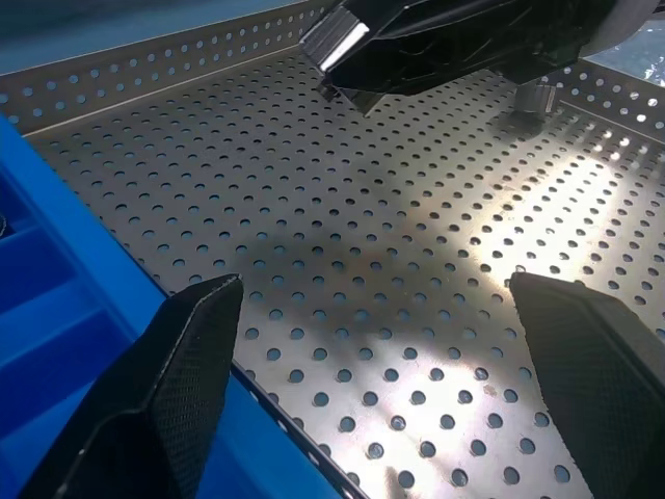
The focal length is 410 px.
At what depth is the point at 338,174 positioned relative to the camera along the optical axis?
0.30m

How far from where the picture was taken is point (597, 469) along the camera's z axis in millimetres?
70

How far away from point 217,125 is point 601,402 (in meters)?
0.33

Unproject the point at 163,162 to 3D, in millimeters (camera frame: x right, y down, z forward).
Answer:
(-123, -65, 294)

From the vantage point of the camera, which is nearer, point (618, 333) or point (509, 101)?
point (618, 333)

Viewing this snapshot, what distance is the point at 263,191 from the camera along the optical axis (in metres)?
0.28

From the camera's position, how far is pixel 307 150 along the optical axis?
12.40 inches

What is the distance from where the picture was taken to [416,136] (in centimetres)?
33.9

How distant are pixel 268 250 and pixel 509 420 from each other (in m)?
0.15

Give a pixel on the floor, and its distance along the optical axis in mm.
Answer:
(353, 224), 265 mm

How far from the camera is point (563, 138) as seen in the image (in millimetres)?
354

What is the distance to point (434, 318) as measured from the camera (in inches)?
8.60

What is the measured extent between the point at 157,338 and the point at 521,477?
0.17 metres

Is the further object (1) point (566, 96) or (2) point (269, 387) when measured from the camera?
(1) point (566, 96)

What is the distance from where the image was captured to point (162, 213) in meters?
0.26

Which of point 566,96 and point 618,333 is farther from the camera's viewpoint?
point 566,96

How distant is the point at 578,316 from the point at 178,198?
0.830ft

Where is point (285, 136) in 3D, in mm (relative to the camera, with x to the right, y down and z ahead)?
(-39, -92, 327)
